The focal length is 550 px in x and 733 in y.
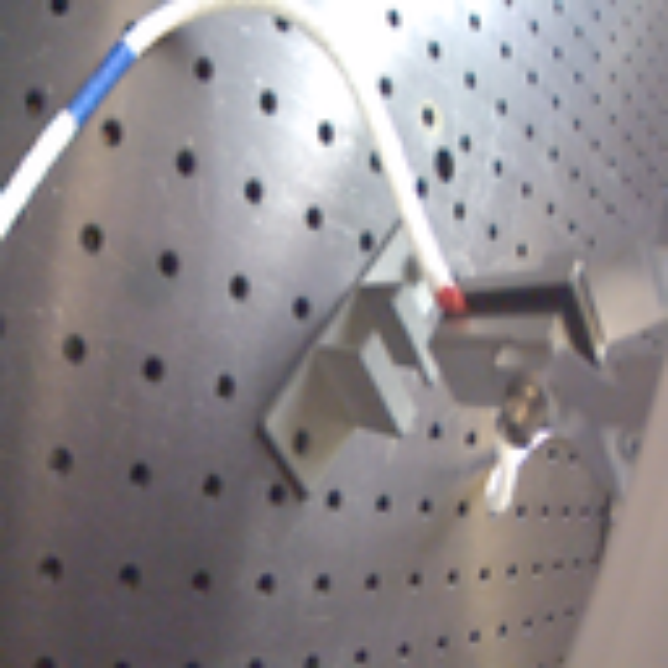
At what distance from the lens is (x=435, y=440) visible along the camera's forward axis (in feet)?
0.758

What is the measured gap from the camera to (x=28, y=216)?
13.4 centimetres

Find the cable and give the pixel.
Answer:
(367, 91)

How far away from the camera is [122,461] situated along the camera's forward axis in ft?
0.500

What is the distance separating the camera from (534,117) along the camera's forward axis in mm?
272

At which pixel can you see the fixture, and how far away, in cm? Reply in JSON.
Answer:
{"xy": [352, 394], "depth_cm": 18.3}

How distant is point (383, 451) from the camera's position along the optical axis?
0.699 ft

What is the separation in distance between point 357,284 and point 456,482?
90mm

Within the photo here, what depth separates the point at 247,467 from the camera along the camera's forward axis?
17.8 cm

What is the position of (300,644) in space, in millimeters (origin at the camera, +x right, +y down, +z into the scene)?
(-14, 86, 192)

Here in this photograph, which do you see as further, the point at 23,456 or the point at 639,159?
the point at 639,159

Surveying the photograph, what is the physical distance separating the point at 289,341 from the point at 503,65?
0.160m

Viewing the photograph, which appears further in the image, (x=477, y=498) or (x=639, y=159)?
(x=639, y=159)

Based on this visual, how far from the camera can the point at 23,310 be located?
0.440 feet

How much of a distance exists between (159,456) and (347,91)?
0.119m

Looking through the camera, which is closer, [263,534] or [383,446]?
[263,534]

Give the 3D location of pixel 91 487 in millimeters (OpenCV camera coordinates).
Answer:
(-72, 33, 147)

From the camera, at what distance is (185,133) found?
0.161m

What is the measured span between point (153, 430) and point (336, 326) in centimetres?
6.8
